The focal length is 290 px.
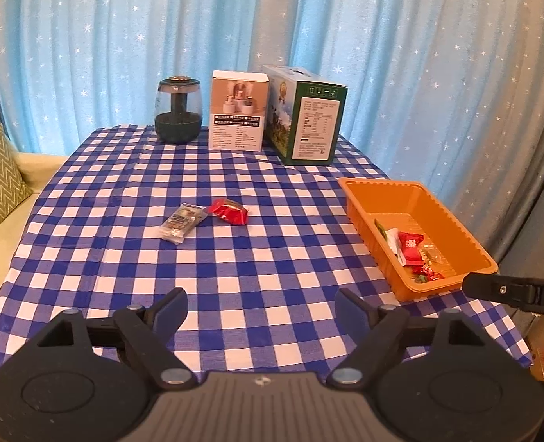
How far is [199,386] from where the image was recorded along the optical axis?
0.187 ft

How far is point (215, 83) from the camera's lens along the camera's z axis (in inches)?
23.84

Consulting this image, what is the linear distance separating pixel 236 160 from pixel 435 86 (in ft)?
2.448

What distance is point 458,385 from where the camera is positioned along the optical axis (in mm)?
49

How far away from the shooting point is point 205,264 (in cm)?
39.9

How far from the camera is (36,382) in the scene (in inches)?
1.71

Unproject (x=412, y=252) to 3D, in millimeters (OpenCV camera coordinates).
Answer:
(232, 52, 443)

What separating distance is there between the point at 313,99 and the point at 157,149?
385 mm

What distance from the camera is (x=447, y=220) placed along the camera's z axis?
485 millimetres

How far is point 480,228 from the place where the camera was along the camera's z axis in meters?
1.114

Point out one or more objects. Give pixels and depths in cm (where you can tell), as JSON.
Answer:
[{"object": "clear packet", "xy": [183, 223]}, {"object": "red packet", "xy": [229, 210], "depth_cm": 46.5}]

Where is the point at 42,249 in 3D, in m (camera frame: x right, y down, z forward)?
(-0.356, 0.044, 0.351)

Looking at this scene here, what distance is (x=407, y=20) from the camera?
71.6cm

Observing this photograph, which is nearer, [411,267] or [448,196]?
[411,267]

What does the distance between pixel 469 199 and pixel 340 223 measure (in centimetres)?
99.9

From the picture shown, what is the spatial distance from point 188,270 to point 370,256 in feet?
0.936

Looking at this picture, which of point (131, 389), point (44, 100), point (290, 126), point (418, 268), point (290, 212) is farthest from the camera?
point (44, 100)

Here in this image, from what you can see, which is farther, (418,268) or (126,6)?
(126,6)
